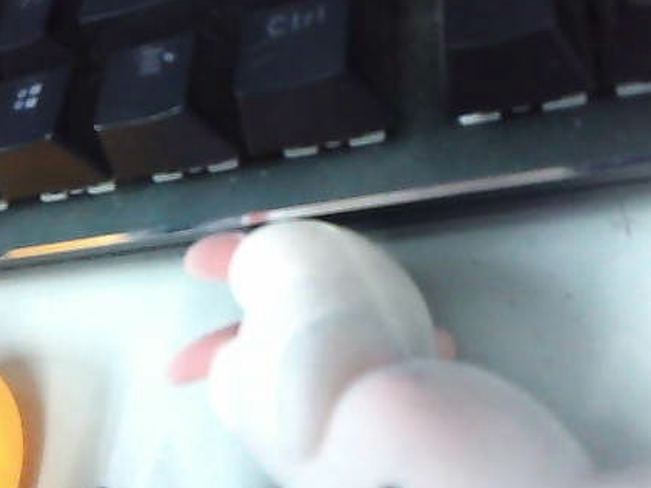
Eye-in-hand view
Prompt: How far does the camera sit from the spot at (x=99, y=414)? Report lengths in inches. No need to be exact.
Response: Approximately 5 inches

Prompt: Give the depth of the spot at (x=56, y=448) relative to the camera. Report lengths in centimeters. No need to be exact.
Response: Approximately 13 centimeters

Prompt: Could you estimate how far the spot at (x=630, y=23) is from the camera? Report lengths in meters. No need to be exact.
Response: Approximately 0.08 meters

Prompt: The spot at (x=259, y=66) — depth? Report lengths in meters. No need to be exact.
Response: Approximately 0.09 meters

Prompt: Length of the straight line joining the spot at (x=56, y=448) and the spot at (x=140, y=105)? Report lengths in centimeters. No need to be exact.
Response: Approximately 7 centimeters

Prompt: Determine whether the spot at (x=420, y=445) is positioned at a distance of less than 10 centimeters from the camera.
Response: Yes

